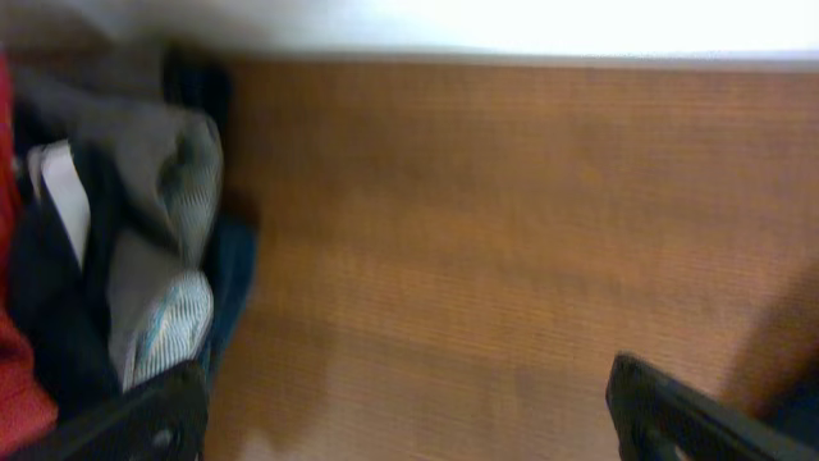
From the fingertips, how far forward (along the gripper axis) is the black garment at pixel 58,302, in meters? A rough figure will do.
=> 0.07 meters from the fingertips.
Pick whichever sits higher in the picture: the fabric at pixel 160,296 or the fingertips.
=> In the picture, the fabric at pixel 160,296 appears higher than the fingertips.
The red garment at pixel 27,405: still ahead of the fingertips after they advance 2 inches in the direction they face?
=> no
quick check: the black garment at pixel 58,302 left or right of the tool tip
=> Confirmed: left.
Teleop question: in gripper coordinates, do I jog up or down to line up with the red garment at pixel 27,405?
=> For pointing at the red garment at pixel 27,405, the required vertical shift in the gripper's frame is down.
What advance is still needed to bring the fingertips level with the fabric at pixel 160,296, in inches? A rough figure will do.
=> 3 inches.
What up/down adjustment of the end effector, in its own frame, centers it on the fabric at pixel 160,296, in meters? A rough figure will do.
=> For the arm to point straight at the fabric at pixel 160,296, its up/down shift in the gripper's frame is 0.03 meters down.
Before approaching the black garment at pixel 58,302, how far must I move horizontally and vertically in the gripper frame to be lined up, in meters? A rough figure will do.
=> Go 0.14 meters to the left and 0.03 meters down.
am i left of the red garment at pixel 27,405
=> no
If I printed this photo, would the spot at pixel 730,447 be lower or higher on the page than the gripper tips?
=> The spot at pixel 730,447 is lower in the photo.
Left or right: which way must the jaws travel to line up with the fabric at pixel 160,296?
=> Left for the fabric at pixel 160,296.
